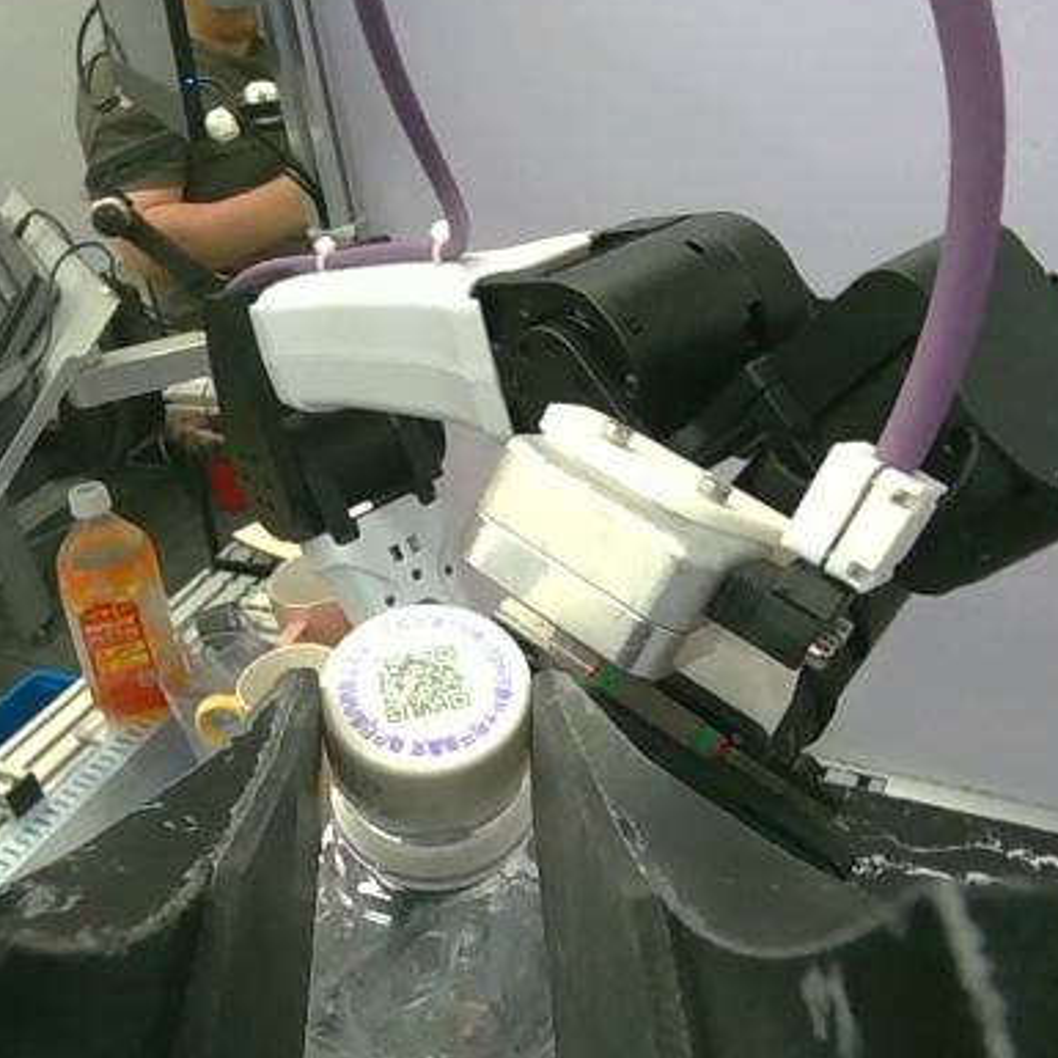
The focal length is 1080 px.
Prompt: Suppose the bottle located at x=111, y=575 gets towed away from the white cap located at x=427, y=682. Which side of the bottle located at x=111, y=575 is at the front, right or left?
Response: left

Prompt: Splitting the picture with one vertical line so the bottle located at x=111, y=575 and the white cap located at x=427, y=682 land on different sides, which side gets the white cap located at x=427, y=682: left or right?
Response: right

